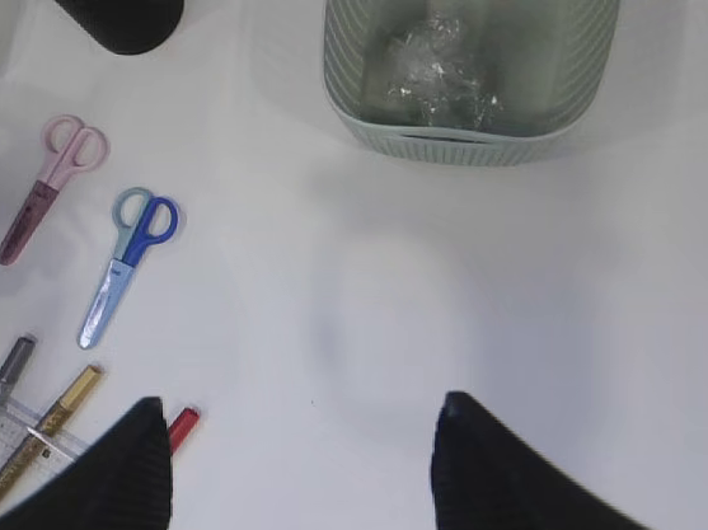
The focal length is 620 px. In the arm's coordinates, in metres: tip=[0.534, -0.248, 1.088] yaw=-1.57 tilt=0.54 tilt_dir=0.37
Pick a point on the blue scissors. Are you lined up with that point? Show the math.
Blue scissors: pixel (136, 238)
Spot straight below the gripper: (383, 349)
Gap right in the image ~ -0.176 m
Gap up in the image ~ 0.080 m
Image right, in the arm's axes = (cos(yaw), sin(yaw)) = (cos(-1.57), sin(-1.57)) = (0.001, -1.000)
Image up, in the arm's axes = (-sin(yaw), cos(yaw)) = (1.000, 0.001)
Move = gap right * image right + gap up * image up = -0.176 * (0.001, -1.000) + 0.080 * (1.000, 0.001) = (0.080, 0.176) m
Target = tip + move = (0.534, -0.248) + (0.080, 0.176) = (0.614, -0.072) m
Distance to move = sqrt(0.080**2 + 0.176**2) = 0.193 m
Lined up (within 0.02 m)? 0.193 >= 0.02, so no
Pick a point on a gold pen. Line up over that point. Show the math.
Gold pen: pixel (54, 420)
Spot straight below the gripper: (383, 349)
Gap right in the image ~ -0.230 m
Gap up in the image ~ -0.048 m
Image right, in the arm's axes = (cos(yaw), sin(yaw)) = (cos(-1.57), sin(-1.57)) = (0.001, -1.000)
Image up, in the arm's axes = (-sin(yaw), cos(yaw)) = (1.000, 0.001)
Move = gap right * image right + gap up * image up = -0.230 * (0.001, -1.000) + (-0.048) * (1.000, 0.001) = (-0.048, 0.230) m
Target = tip + move = (0.534, -0.248) + (-0.048, 0.230) = (0.486, -0.018) m
Distance to move = sqrt((-0.048)**2 + 0.230**2) = 0.235 m
Lined up before the move (within 0.02 m)? 0.235 >= 0.02, so no
